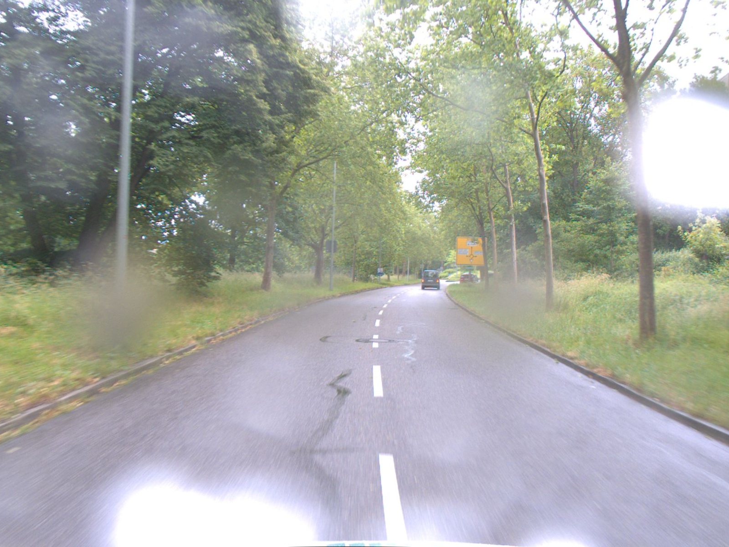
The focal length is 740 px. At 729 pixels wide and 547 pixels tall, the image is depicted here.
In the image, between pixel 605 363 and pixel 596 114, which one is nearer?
pixel 605 363

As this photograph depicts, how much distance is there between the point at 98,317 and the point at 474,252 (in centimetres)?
5608

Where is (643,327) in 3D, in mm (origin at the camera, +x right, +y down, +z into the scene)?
(5485, 1001, 14625)

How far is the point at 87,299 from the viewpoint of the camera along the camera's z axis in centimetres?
1784

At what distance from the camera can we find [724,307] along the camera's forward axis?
1442 cm

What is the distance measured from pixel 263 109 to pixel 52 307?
31.5 feet

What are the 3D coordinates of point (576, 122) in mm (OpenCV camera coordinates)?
(14096, -9595, 49271)

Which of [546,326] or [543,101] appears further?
[543,101]

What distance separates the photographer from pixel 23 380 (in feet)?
26.6

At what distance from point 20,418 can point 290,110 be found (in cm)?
2096

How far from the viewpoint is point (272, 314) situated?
23564 millimetres

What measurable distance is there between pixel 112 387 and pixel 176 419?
7.84ft

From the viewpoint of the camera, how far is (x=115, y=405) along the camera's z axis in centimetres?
798

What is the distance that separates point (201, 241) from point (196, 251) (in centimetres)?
104

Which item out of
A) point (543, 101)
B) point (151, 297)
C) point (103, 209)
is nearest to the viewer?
point (151, 297)

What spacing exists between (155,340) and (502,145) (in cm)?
2207

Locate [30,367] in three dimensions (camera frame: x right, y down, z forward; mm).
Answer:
(-3870, 1039, 8441)

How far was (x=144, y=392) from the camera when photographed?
8931mm

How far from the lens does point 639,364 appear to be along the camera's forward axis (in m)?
11.2

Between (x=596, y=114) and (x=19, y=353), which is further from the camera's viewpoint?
(x=596, y=114)

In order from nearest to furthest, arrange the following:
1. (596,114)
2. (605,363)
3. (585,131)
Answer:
(605,363), (596,114), (585,131)

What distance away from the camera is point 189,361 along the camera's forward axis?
38.8 ft

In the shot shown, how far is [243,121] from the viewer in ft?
72.5
